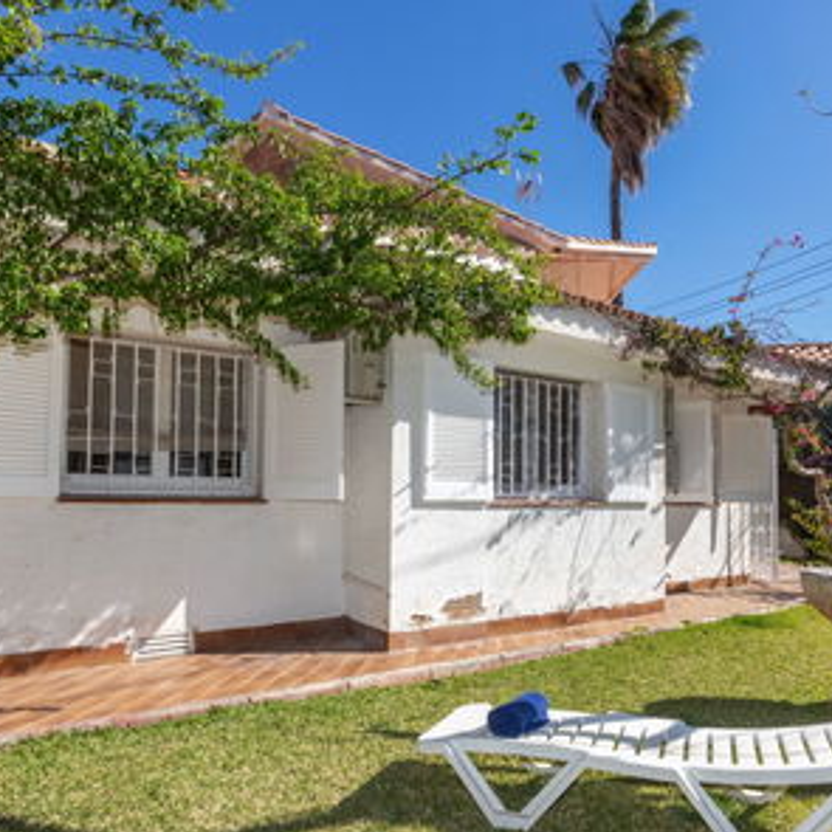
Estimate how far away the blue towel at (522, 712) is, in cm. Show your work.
Edges: (488, 730), (549, 702)
True size ≈ 32.9 cm
Apparent size = √((549 − 488)² + (730 − 702)²) = 67 px
Focal length ≈ 680 px
Depth = focal length × true size / apparent size = 680 × 32.9 / 67 = 333.9 cm
